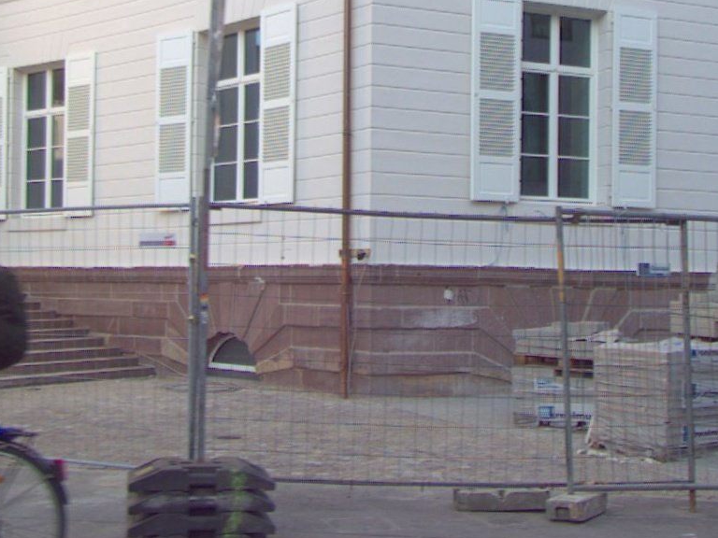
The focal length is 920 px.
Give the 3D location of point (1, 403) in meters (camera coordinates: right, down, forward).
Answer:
(-1.50, 0.54, 3.78)

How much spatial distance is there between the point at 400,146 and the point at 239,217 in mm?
2833

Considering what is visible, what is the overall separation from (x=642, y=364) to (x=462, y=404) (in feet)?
9.78

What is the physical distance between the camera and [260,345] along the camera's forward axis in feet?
43.9

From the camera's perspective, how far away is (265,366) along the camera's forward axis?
1331 centimetres

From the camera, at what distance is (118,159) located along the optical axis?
15.2 m

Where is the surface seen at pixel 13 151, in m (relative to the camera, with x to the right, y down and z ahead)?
(-6.43, -2.10, 16.77)

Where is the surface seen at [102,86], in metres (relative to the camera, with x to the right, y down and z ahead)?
(-4.36, -2.98, 15.39)

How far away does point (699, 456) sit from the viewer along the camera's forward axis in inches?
327

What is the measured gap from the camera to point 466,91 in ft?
41.1

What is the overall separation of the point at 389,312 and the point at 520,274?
2020 millimetres

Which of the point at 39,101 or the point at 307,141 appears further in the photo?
the point at 39,101

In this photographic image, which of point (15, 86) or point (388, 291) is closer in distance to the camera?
point (388, 291)

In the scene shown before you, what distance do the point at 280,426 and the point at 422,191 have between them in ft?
13.4

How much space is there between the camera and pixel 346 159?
12.2 meters

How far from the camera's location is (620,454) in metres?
8.27

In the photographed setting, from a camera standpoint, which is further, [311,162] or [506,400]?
[311,162]

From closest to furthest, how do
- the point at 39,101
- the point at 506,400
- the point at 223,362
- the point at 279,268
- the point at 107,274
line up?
the point at 506,400
the point at 279,268
the point at 223,362
the point at 107,274
the point at 39,101

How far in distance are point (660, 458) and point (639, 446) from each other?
1.31ft

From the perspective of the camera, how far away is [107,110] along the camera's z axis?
604 inches

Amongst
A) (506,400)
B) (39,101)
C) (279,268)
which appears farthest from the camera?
(39,101)

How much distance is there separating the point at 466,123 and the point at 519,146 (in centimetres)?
110

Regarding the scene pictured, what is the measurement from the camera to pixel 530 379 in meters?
9.97
